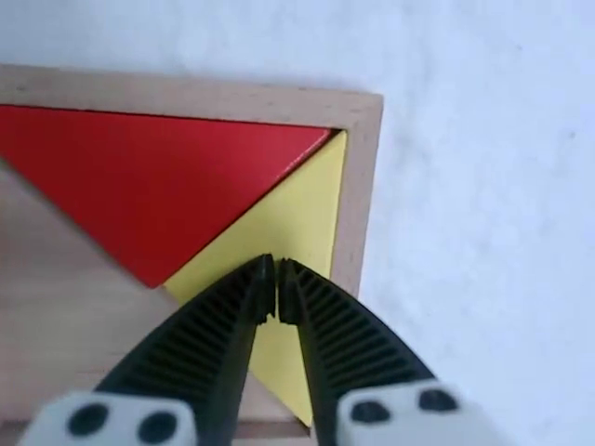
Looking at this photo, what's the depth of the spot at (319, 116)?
Roughly 12.0 cm.
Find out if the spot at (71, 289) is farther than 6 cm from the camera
Yes.
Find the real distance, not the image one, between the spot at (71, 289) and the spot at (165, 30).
Roughly 8.1 cm.
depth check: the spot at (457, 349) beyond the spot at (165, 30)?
Yes.
